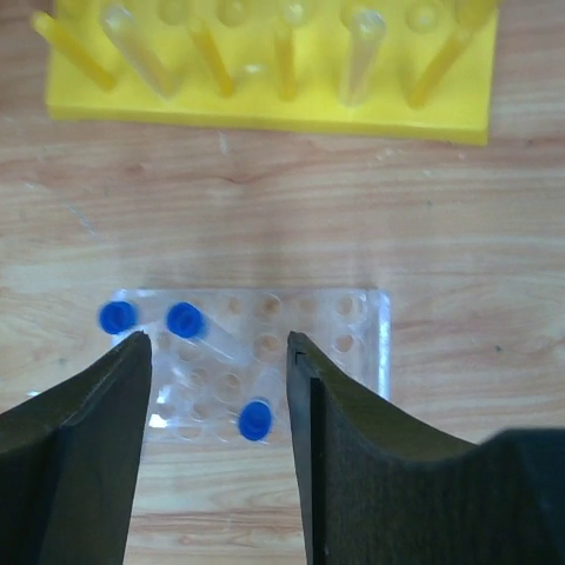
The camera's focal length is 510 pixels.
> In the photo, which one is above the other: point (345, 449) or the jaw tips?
The jaw tips.
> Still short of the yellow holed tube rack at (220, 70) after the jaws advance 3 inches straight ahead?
Yes.
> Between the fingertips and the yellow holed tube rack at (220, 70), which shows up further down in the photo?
The fingertips.
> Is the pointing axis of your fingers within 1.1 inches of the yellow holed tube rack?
Yes.
